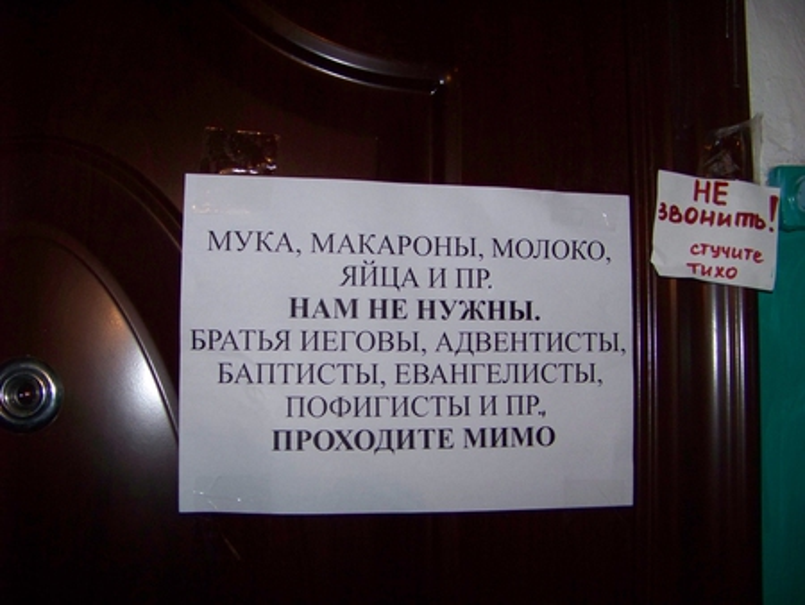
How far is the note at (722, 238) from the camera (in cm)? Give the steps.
Endpoints: (653, 222), (777, 239)
Actual size ≈ 8.7 cm
Apparent size = √((777 - 653)² + (239 - 222)²) = 125 px
Focal length ≈ 840 px
Distance = focal length × actual size / apparent size = 840 × 8.7 / 125 = 58.5 cm
